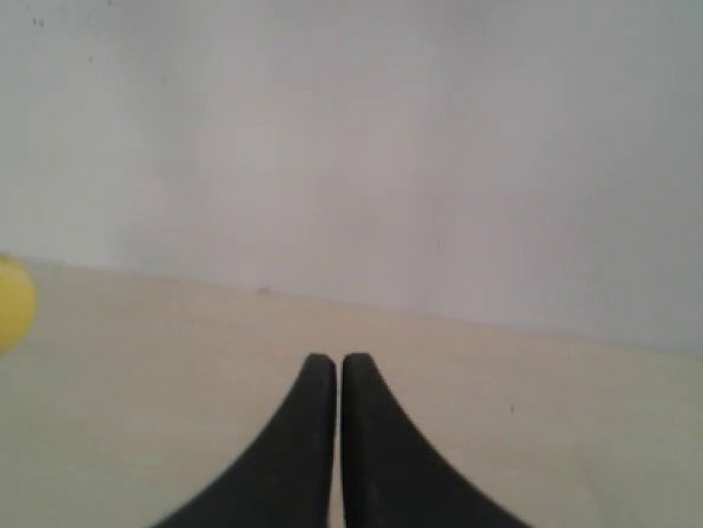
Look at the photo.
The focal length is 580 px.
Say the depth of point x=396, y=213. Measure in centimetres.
67 centimetres

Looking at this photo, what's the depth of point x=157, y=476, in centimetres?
42 centimetres

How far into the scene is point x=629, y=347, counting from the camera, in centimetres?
66 centimetres

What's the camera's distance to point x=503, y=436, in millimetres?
490 millimetres

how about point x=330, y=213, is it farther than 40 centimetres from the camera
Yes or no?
Yes

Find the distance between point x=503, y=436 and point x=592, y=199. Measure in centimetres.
27 centimetres

